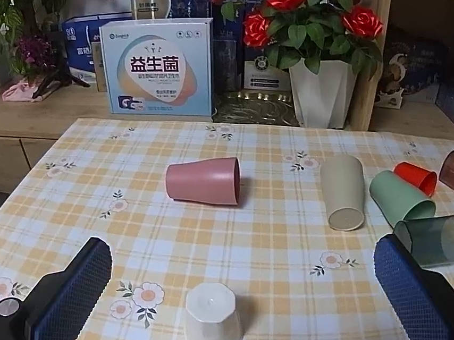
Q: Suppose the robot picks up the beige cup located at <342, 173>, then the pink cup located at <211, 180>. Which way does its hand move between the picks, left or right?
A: left
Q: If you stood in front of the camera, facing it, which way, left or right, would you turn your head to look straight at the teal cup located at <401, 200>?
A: left
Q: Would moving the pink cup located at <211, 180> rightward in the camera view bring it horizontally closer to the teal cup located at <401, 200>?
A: yes
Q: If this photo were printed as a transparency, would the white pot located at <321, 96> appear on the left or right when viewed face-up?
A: right
